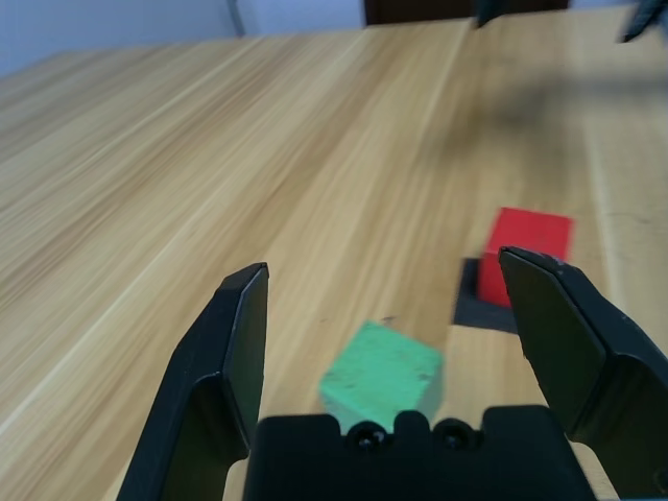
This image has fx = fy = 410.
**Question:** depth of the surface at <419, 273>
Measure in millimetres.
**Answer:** 264

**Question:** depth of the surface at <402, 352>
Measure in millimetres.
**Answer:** 178

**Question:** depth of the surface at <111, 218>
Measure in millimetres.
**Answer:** 370

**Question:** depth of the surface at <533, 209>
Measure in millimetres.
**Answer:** 292

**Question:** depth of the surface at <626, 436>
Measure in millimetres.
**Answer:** 74

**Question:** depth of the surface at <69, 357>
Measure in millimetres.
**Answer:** 255

